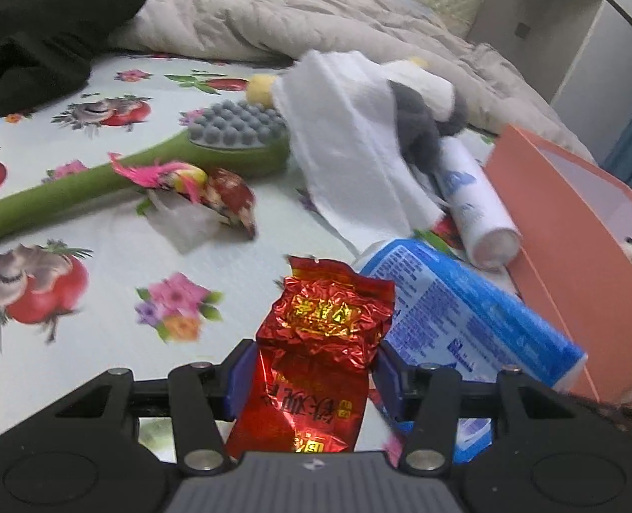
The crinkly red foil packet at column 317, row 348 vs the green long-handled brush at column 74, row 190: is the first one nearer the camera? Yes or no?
Yes
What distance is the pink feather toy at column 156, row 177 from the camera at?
278mm or so.
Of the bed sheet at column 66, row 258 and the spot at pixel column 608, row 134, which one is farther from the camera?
The spot at pixel column 608, row 134, it's more distant.
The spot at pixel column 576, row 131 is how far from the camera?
Maybe 1750mm.
